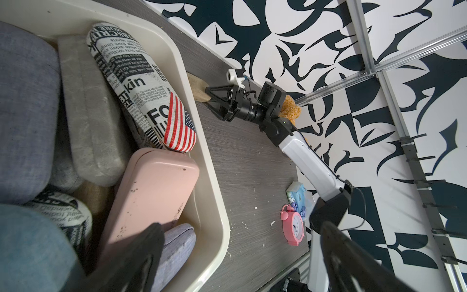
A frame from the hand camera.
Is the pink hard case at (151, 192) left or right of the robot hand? left
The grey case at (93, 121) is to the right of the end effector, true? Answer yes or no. no
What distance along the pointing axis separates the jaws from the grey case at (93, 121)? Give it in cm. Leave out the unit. 8.6
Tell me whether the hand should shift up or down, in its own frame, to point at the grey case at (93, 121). up
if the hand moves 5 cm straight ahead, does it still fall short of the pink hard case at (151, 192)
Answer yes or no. yes
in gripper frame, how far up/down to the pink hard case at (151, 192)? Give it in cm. 3.1 down
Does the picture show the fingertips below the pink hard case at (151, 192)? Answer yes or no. yes
